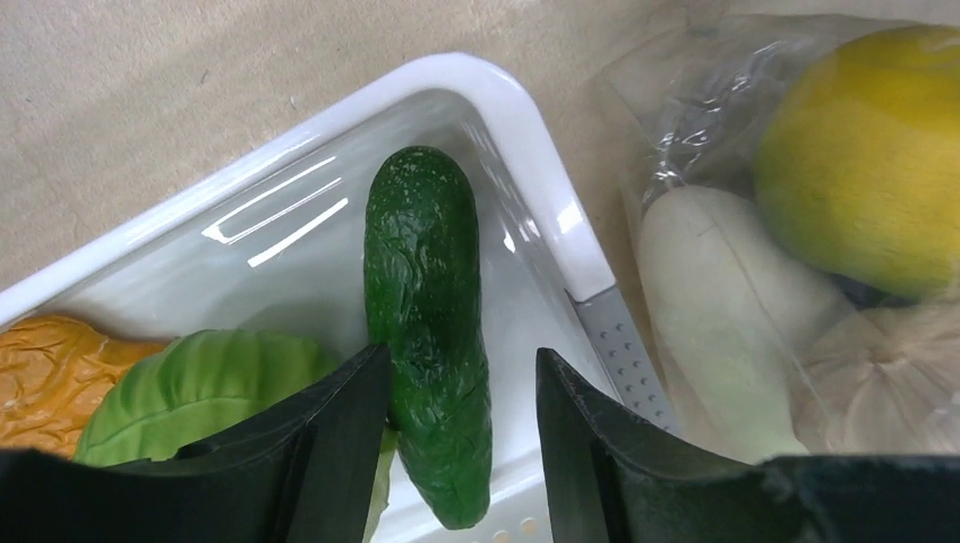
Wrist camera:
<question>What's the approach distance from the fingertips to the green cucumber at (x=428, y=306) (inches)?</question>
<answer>About 0.8 in, forward only.</answer>
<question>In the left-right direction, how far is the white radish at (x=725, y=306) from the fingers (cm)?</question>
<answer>About 7.7 cm to the right, I think.</answer>
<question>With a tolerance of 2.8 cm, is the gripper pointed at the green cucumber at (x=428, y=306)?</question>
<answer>Yep</answer>
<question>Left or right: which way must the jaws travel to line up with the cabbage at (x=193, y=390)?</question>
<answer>It's left for the cabbage at (x=193, y=390).</answer>
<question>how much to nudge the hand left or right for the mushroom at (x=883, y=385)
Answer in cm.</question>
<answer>That's 9.4 cm to the right.</answer>
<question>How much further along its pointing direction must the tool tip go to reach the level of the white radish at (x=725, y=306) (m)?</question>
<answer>0.007 m.</answer>
